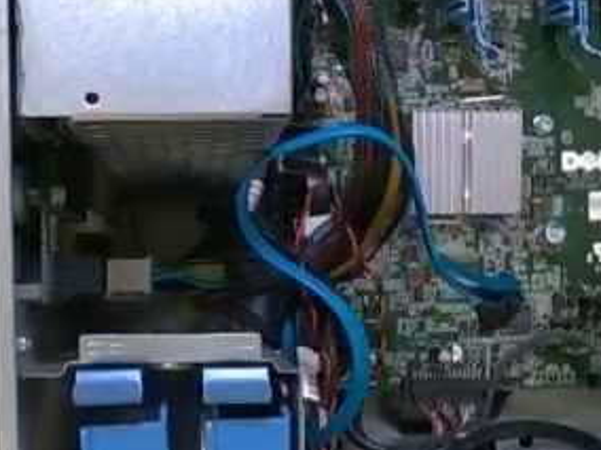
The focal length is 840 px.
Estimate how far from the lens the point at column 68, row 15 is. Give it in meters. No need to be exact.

0.19 m

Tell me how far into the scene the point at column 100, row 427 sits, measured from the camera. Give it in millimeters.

194 mm

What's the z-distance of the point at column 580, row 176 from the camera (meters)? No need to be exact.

0.36 m

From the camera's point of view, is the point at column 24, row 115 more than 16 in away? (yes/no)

no

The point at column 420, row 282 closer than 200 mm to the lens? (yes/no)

no

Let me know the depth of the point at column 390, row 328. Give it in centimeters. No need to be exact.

35 cm

